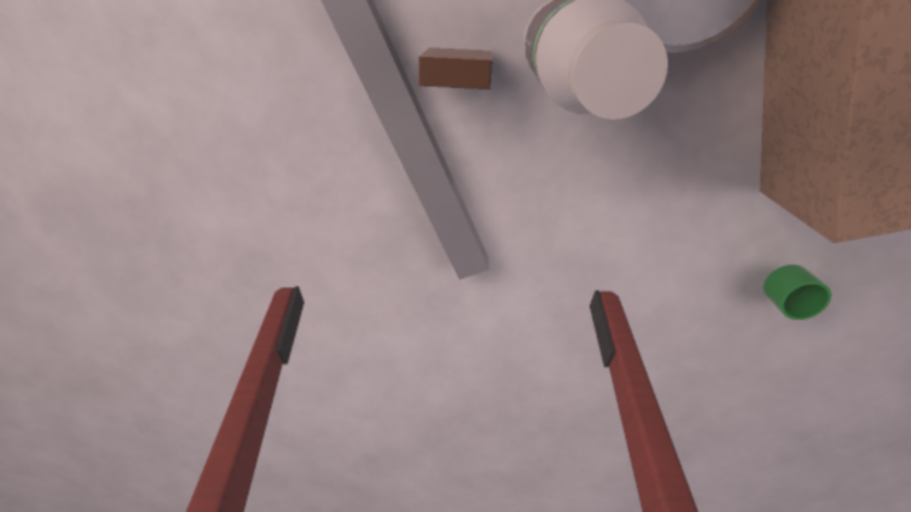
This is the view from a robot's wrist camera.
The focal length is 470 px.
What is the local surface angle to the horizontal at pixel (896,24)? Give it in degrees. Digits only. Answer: 0
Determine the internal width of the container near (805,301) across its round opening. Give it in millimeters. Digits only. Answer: 28
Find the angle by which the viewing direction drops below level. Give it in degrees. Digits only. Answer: 61
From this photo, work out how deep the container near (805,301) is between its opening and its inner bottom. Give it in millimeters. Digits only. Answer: 22
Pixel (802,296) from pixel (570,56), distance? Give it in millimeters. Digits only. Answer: 292
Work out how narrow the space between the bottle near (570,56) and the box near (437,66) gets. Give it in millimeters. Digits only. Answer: 19
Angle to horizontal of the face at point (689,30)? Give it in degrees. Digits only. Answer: 0
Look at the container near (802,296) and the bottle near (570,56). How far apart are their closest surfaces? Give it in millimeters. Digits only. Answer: 204
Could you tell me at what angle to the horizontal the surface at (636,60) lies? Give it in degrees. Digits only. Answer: 0
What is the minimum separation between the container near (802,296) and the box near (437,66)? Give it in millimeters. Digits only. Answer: 247
